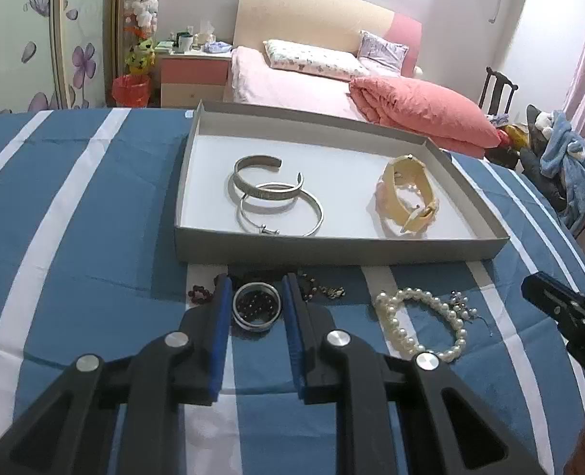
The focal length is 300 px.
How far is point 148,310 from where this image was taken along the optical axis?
0.537 ft

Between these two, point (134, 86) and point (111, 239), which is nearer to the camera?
point (111, 239)

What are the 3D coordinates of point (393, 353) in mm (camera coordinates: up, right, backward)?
(-80, 71, -185)

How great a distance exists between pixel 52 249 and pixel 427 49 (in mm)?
2826

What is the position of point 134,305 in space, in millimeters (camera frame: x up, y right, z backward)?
(-45, -97, -162)

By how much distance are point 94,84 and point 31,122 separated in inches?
63.79

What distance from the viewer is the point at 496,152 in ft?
6.37

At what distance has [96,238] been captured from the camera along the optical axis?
0.19 meters

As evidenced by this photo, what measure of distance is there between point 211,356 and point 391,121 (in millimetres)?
1286

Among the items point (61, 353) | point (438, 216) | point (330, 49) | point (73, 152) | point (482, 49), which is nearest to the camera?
point (61, 353)

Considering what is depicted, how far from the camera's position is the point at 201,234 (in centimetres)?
17.4

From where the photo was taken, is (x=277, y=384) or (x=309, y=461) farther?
(x=277, y=384)

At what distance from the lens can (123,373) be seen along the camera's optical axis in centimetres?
6.3

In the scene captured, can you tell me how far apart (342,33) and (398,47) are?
0.47 metres

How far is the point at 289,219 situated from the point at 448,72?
9.440ft

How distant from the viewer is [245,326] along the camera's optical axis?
171 mm

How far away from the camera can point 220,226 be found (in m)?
0.22

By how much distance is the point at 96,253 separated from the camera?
177 mm

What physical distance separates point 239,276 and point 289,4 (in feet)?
6.99

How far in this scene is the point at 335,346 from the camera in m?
0.08

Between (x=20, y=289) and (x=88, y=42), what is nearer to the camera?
(x=20, y=289)

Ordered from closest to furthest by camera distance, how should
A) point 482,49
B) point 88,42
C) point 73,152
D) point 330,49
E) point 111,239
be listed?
point 111,239, point 73,152, point 88,42, point 330,49, point 482,49

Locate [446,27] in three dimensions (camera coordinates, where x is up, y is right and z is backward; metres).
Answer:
(1.787, 1.456, -1.858)
